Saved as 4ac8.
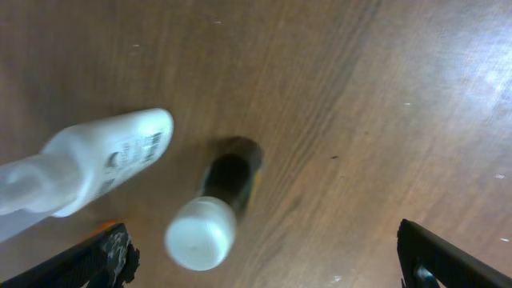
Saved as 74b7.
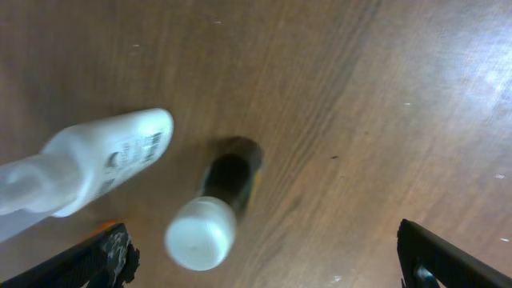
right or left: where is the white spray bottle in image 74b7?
left
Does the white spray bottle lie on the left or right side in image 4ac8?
left
